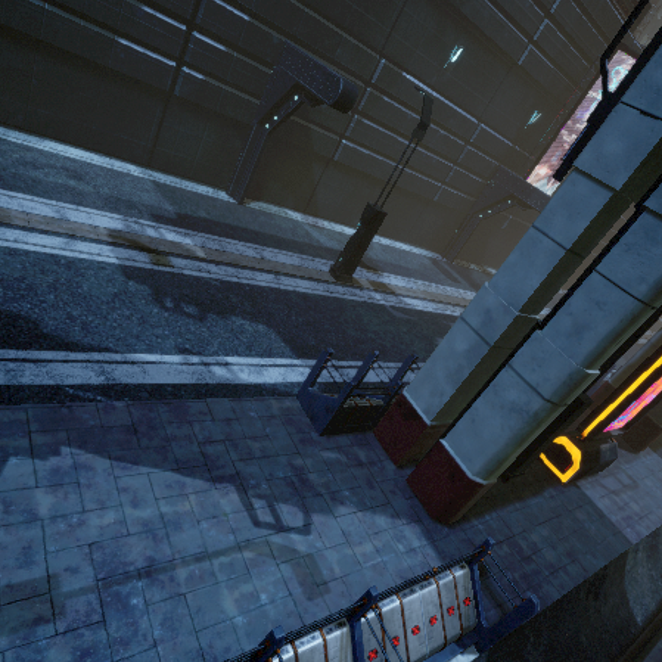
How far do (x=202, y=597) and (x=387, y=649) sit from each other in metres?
2.18

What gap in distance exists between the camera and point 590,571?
354 inches

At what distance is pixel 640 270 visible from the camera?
19.3ft

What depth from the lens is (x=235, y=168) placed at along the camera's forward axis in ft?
51.8

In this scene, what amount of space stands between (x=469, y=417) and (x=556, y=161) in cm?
2154

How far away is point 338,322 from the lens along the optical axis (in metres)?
12.5

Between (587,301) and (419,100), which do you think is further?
(419,100)

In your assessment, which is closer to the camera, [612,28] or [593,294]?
[593,294]

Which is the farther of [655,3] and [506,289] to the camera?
[655,3]

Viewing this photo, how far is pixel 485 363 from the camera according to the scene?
7.65 meters

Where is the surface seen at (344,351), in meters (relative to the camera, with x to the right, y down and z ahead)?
(0.33, 0.51, 11.37)

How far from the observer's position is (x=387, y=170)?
62.4 feet

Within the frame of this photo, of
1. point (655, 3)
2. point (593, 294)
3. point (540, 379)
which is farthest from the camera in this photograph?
point (655, 3)

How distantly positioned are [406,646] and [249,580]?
201 cm

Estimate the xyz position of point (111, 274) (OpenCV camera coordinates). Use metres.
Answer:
(-4.31, -1.09, 9.41)

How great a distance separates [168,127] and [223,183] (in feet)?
8.22

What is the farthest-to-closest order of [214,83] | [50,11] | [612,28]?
[612,28], [214,83], [50,11]

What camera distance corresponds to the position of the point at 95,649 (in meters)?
4.45

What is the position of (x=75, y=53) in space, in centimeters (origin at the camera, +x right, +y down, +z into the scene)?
(-629, -683, 1202)

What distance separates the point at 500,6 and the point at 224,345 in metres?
16.0

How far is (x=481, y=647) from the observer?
627cm

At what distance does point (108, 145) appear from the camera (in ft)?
45.5

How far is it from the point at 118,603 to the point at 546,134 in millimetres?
24753
